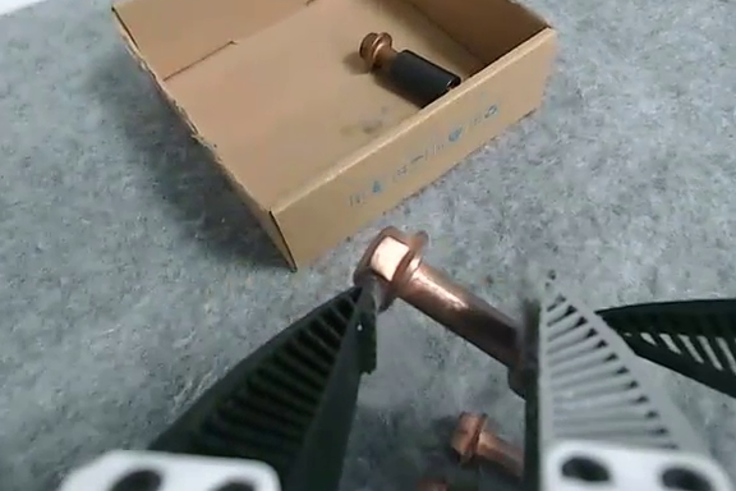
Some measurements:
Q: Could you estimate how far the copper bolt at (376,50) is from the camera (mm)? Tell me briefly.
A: The depth of the copper bolt at (376,50) is 294 mm.
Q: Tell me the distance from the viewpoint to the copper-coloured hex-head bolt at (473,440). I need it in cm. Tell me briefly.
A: From the viewpoint of this photo, the copper-coloured hex-head bolt at (473,440) is 20.3 cm away.
